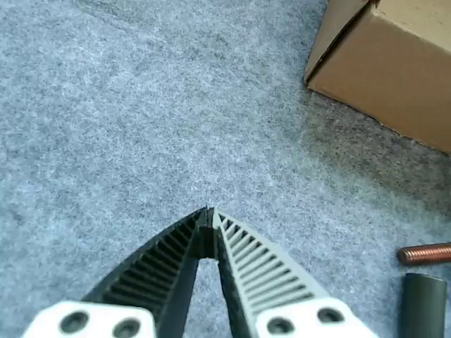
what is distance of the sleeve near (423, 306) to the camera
About 0.147 meters
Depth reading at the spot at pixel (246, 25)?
About 0.190 meters
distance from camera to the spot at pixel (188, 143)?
About 0.162 meters
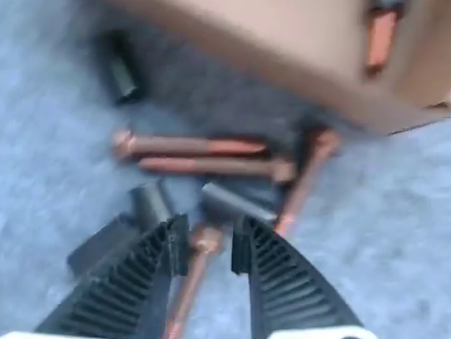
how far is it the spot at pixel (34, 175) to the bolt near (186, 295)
About 0.106 meters
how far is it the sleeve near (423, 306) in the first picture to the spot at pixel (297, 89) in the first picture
About 0.126 meters
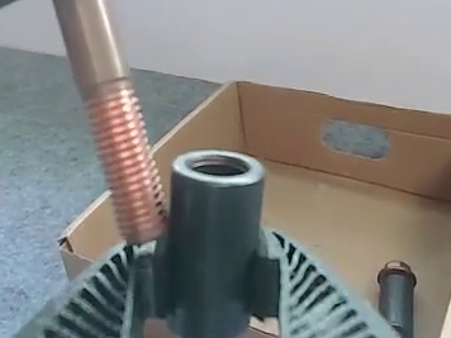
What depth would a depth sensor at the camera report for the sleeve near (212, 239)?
About 0.113 meters
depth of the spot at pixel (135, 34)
About 0.587 meters
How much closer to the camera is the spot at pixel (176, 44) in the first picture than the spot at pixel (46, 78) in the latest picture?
0.462 meters
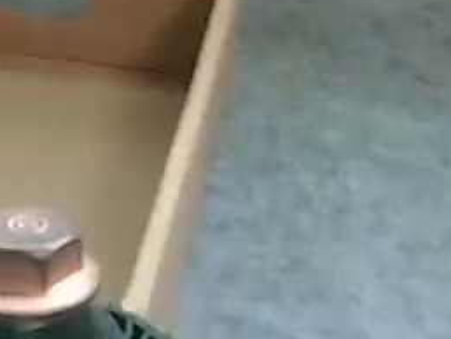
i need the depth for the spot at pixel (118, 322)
About 0.119 meters
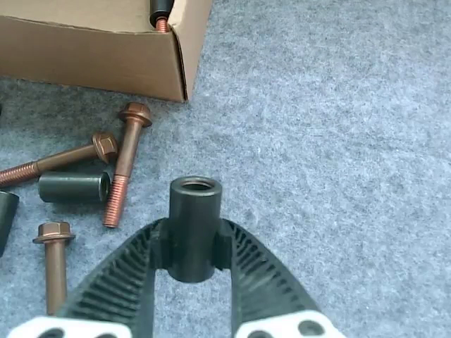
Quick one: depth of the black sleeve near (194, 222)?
About 0.114 meters
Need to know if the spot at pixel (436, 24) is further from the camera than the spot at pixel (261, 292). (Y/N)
Y
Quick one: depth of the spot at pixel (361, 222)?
About 0.187 meters
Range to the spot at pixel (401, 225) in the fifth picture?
About 0.186 meters
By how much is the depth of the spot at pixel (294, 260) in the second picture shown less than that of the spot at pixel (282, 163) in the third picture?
0.322 meters
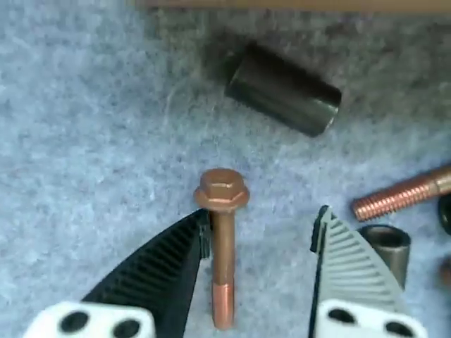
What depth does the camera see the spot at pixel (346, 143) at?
About 0.116 meters
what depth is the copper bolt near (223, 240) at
About 0.119 meters
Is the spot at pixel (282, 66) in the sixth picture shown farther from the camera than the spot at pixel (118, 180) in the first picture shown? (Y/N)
N
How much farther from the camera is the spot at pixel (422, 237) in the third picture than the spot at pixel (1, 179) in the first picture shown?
0.202 meters
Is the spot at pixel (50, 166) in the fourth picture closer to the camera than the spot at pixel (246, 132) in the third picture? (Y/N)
Y
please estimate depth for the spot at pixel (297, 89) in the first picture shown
About 0.184 meters
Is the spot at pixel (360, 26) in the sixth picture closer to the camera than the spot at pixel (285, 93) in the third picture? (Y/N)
Y
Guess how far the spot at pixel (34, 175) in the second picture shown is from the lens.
About 0.210 meters
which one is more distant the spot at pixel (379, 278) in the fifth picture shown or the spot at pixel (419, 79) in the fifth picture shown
The spot at pixel (419, 79) in the fifth picture shown
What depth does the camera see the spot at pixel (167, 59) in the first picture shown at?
About 0.174 meters
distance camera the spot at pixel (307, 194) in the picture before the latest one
About 0.191 meters
